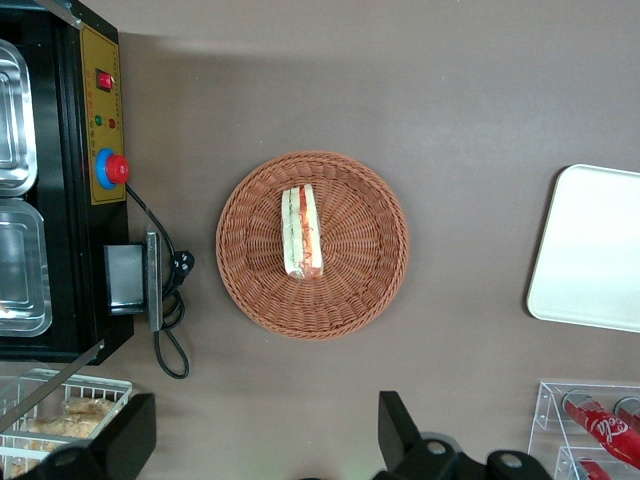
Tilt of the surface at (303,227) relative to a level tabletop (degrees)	42 deg
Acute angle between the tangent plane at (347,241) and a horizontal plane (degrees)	1 deg
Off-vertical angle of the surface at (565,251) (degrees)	89 deg
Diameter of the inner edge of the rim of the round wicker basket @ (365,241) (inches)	11 inches
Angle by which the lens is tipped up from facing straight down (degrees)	10 deg
